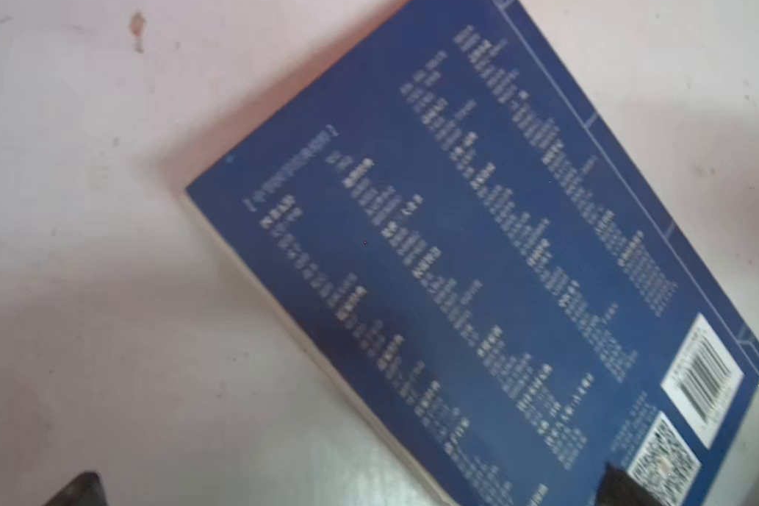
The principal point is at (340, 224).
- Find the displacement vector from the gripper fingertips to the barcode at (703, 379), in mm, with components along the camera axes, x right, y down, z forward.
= (132, 3, 86)
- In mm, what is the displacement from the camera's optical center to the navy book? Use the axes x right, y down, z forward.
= (40, 11, 154)
